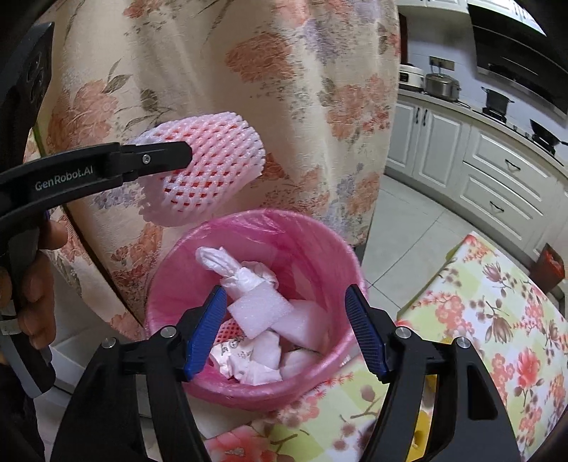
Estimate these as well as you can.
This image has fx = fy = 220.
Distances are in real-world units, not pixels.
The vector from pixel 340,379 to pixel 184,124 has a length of 27.8 cm.
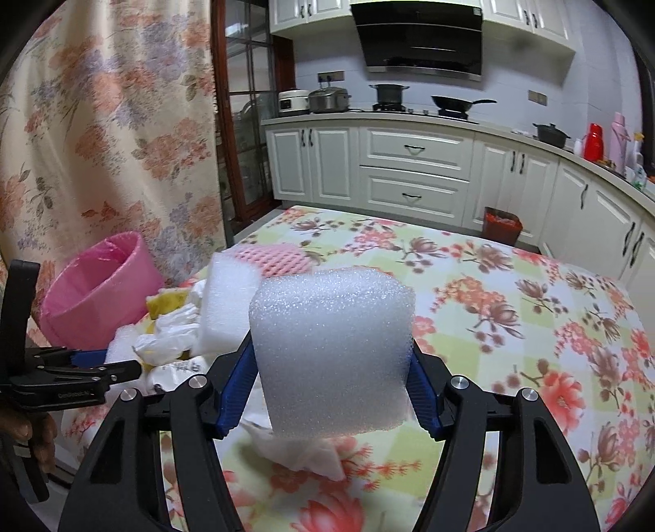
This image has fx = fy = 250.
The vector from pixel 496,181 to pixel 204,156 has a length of 152.4 cm.
